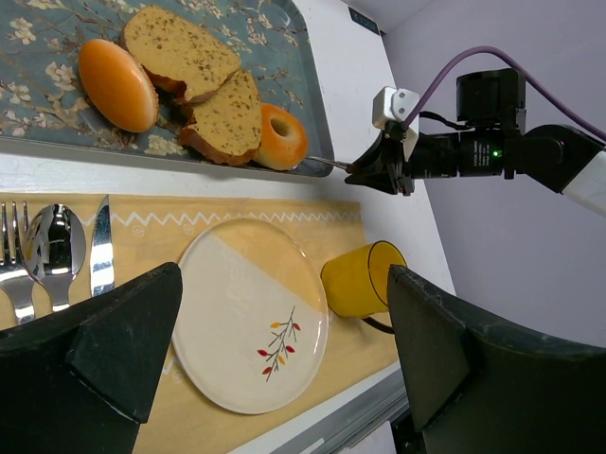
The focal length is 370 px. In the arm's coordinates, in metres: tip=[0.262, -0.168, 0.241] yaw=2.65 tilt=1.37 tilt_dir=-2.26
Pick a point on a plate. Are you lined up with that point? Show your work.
Plate: pixel (251, 333)
Where the gripper would land, going straight down: (97, 330)
Offset right in the image ≈ 0.151 m
Offset up in the image ≈ 0.013 m
Image right, in the arm's axes = (cos(yaw), sin(yaw)) = (cos(2.65), sin(2.65)) = (-0.882, 0.472)
Image up, in the arm's axes = (-sin(yaw), cos(yaw)) = (-0.472, -0.882)
Move = offset right * image right + offset up * image up = 0.151 * (-0.882, 0.472) + 0.013 * (-0.472, -0.882) = (-0.139, 0.060) m
Target = tip + move = (0.262, -0.168) + (-0.139, 0.060) = (0.123, -0.108) m
Distance to move = sqrt((-0.139)^2 + 0.060^2) = 0.151 m
Lined up (within 0.02 m)? 0.151 >= 0.02, so no
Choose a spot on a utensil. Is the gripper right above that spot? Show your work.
Utensil: pixel (55, 251)
Where the gripper would land, going straight down: (97, 330)
Offset right in the image ≈ -0.047 m
Offset up in the image ≈ 0.050 m
Image right, in the arm's axes = (cos(yaw), sin(yaw)) = (cos(2.65), sin(2.65)) = (-0.882, 0.472)
Image up, in the arm's axes = (-sin(yaw), cos(yaw)) = (-0.472, -0.882)
Move = offset right * image right + offset up * image up = -0.047 * (-0.882, 0.472) + 0.050 * (-0.472, -0.882) = (0.018, -0.066) m
Target = tip + move = (0.262, -0.168) + (0.018, -0.066) = (0.280, -0.234) m
Distance to move = sqrt(0.018^2 + (-0.066)^2) = 0.068 m
Lined up (within 0.02 m)? 0.068 >= 0.02, so no
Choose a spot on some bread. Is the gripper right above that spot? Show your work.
Bread: pixel (186, 61)
Where the gripper would land, going straight down: (97, 330)
Offset right in the image ≈ 0.013 m
Offset up in the image ≈ 0.261 m
Image right, in the arm's axes = (cos(yaw), sin(yaw)) = (cos(2.65), sin(2.65)) = (-0.882, 0.472)
Image up, in the arm's axes = (-sin(yaw), cos(yaw)) = (-0.472, -0.882)
Move = offset right * image right + offset up * image up = 0.013 * (-0.882, 0.472) + 0.261 * (-0.472, -0.882) = (-0.135, -0.224) m
Target = tip + move = (0.262, -0.168) + (-0.135, -0.224) = (0.127, -0.392) m
Distance to move = sqrt((-0.135)^2 + (-0.224)^2) = 0.262 m
Lined up (within 0.02 m)? 0.262 >= 0.02, so no
